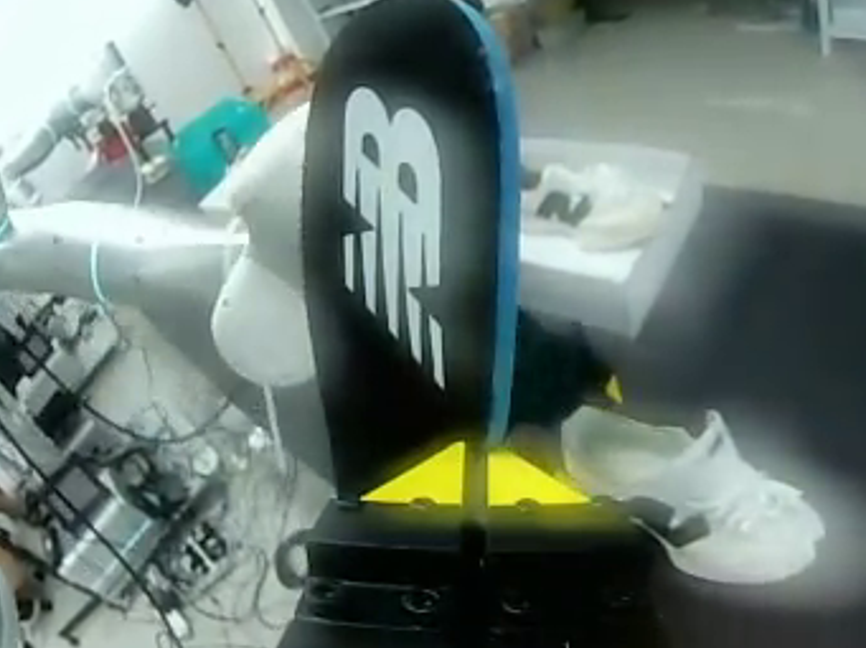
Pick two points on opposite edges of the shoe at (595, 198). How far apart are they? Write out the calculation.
Physical size ~ 13.0 cm
Opposite edges: (595, 166), (595, 250)
Apparent size = 250 - 166 = 84 px
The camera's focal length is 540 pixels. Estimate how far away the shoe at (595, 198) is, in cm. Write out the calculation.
Distance from the camera = focal length * physical size / apparent size = 540 * 13.0 / 84 = 83.6 cm
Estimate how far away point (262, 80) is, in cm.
435.8
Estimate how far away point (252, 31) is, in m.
4.21
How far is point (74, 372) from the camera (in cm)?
244.0
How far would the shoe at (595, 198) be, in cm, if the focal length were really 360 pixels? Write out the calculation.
Distance from the camera = focal length * physical size / apparent size = 360 * 13.0 / 84 = 55.7 cm
